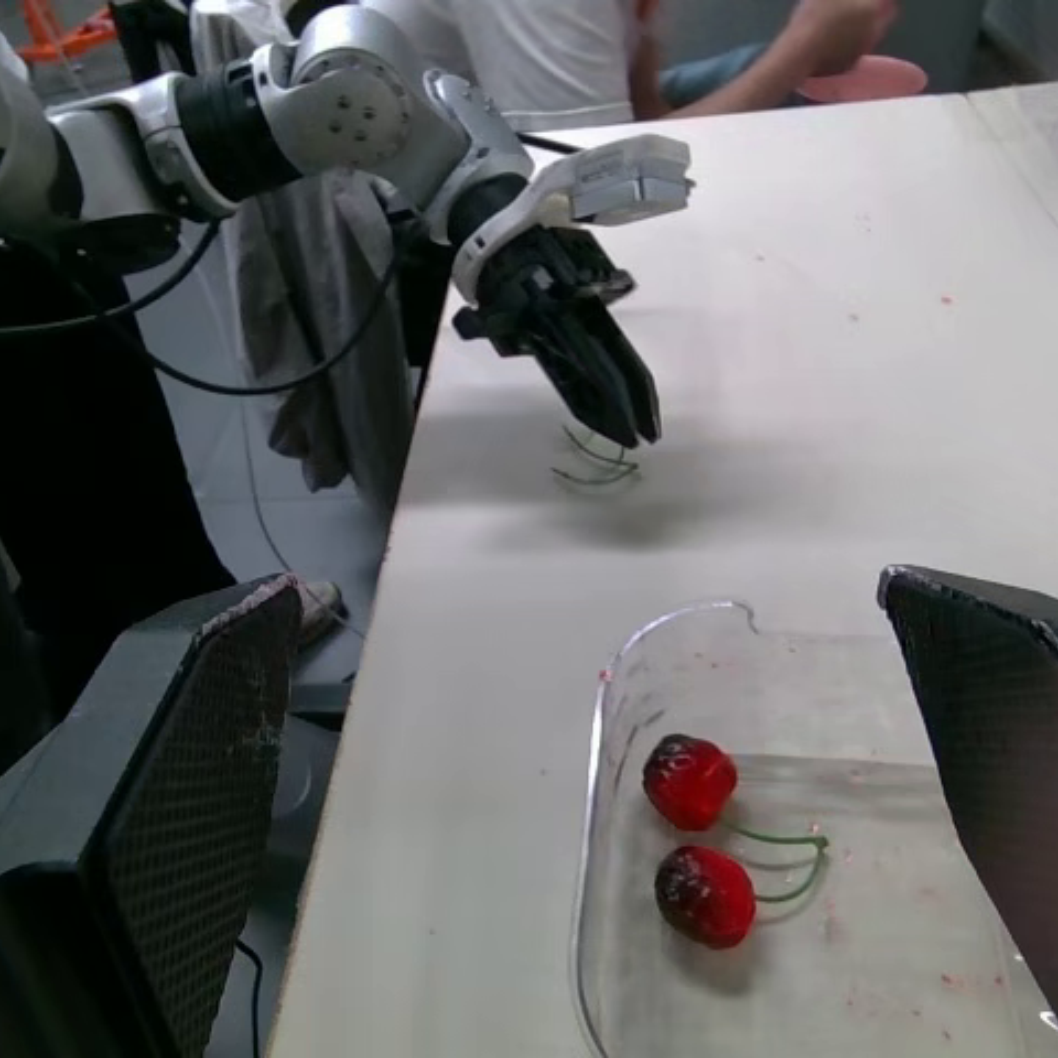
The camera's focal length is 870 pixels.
Width across the red cherry @ [691, 776], please. In cm, please. Answer: 3.0 cm.
